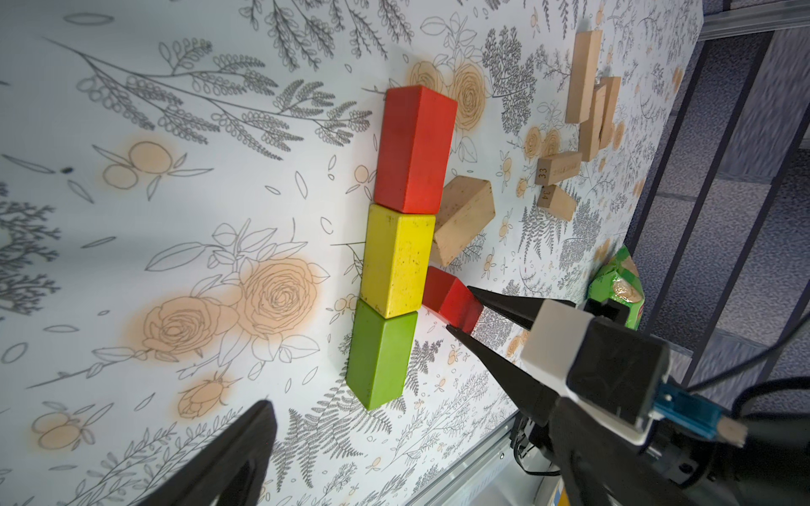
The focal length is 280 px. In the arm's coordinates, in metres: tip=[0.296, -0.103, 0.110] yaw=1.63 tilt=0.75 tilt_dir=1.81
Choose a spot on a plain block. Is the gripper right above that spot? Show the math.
Plain block: pixel (465, 220)
Spot straight below the gripper: (296, 303)
Offset right in the image ≈ 0.105 m
Offset up in the image ≈ 0.033 m
Image right, in the arm's axes = (cos(yaw), sin(yaw)) = (cos(1.63), sin(1.63)) = (-0.059, 0.998)
Image up, in the arm's axes = (-sin(yaw), cos(yaw)) = (-0.998, -0.059)
Move = offset right * image right + offset up * image up = 0.105 * (-0.059, 0.998) + 0.033 * (-0.998, -0.059) = (-0.039, 0.103) m
Goal = tip + move = (0.296, -0.103) + (-0.039, 0.103) = (0.257, 0.000) m
Length of the move = sqrt((-0.039)^2 + 0.103^2) = 0.110 m
Lined up (within 0.02 m)? 0.110 >= 0.02, so no
